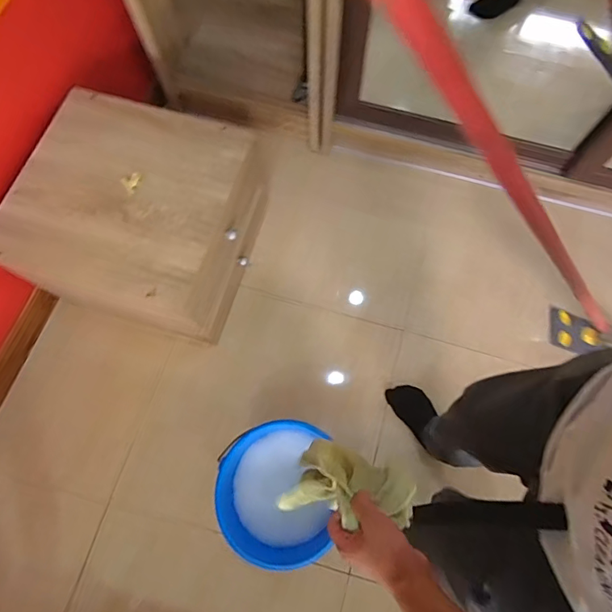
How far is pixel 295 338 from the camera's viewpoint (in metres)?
1.21

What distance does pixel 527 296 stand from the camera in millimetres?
1251

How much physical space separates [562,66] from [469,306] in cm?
91.1

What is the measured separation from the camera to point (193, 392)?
1.17 meters

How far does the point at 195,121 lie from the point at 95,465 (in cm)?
85.7

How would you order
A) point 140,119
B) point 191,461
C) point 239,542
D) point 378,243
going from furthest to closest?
point 378,243 > point 191,461 > point 140,119 > point 239,542

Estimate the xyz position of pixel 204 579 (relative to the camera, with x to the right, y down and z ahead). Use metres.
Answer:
(-0.226, 0.617, 1.088)

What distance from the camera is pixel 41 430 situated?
1182 millimetres

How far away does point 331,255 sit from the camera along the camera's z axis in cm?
124.5

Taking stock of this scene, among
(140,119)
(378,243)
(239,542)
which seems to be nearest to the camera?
(239,542)

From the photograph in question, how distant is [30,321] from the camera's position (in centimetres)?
117.2

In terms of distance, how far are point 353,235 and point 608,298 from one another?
28.29 inches

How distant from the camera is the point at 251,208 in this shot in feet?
3.78

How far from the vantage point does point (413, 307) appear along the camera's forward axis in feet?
4.04

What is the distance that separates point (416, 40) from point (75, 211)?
856 mm

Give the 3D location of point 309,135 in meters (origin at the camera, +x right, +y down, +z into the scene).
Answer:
(0.013, -0.543, 1.363)

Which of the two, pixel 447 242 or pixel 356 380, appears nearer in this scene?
pixel 356 380

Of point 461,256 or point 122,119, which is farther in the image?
point 461,256

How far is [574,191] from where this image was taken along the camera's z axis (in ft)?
4.02

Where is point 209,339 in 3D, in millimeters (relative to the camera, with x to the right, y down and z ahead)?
(-250, 83, 1196)

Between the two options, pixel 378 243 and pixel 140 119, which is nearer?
pixel 140 119

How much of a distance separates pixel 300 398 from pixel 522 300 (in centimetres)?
68.7

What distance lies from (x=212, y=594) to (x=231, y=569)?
0.06m
